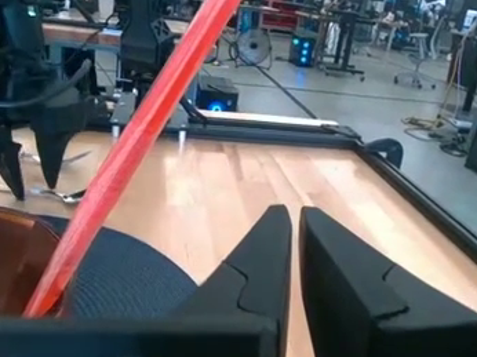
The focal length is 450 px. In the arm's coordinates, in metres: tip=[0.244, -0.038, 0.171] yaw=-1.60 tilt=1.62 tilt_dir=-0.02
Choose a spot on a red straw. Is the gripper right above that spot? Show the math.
Red straw: pixel (167, 91)
Spot straight below the gripper: below the image
Error right in the image ≈ -0.033 m
Error up in the image ≈ -0.003 m
Image right, in the arm's axes = (cos(yaw), sin(yaw)) = (cos(-1.60), sin(-1.60)) = (-0.029, -1.000)
Image up, in the arm's axes = (-sin(yaw), cos(yaw)) = (1.000, -0.029)
Move = error right × image right + error up × image up = -0.033 × (-0.029, -1.000) + (-0.003) × (1.000, -0.029) = (-0.002, 0.033) m
New position = tip + move = (0.244, -0.038) + (-0.002, 0.033) = (0.242, -0.005) m
Distance to move = √((-0.002)² + 0.033²) = 0.033 m
Lined up (within 0.02 m)? 0.033 ≥ 0.02, so no
